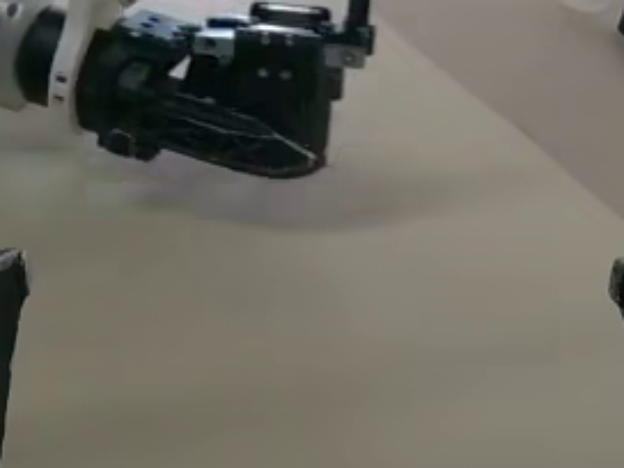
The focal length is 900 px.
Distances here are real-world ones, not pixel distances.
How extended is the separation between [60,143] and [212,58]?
0.093 meters

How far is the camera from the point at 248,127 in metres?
0.400

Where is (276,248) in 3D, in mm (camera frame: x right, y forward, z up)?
(-15, 393, -7)

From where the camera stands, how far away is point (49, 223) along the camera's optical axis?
381mm

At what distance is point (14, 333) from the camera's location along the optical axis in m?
0.100

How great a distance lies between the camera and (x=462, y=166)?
0.483 meters

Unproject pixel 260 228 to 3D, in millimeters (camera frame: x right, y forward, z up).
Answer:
(-22, 404, 2)

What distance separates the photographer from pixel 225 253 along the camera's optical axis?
0.383m

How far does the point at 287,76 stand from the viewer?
1.300 ft

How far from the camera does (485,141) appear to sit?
0.511 m

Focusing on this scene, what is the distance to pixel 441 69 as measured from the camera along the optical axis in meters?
0.590

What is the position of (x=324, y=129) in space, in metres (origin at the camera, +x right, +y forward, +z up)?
(0.006, 0.410, 0.046)

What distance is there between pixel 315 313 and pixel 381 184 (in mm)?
113

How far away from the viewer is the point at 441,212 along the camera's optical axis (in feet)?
1.447
